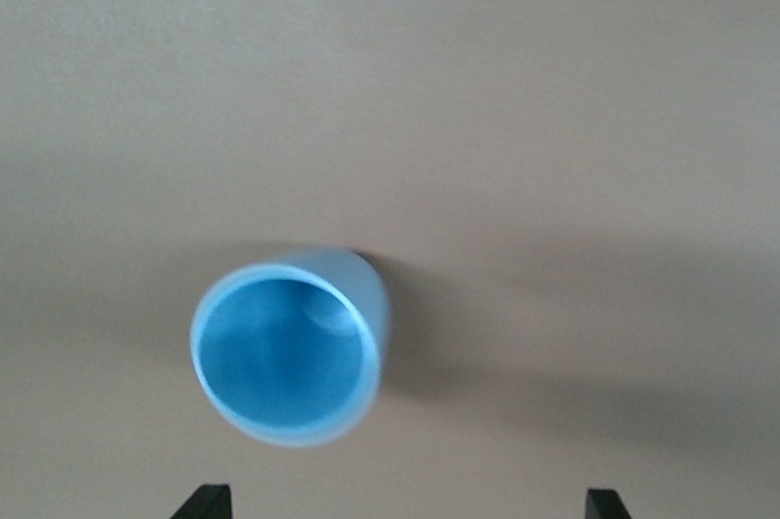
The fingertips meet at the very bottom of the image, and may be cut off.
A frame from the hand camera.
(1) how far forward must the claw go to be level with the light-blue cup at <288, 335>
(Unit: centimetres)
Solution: Roughly 17.6 cm ahead of the tips.
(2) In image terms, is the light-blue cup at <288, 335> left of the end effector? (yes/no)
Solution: Yes
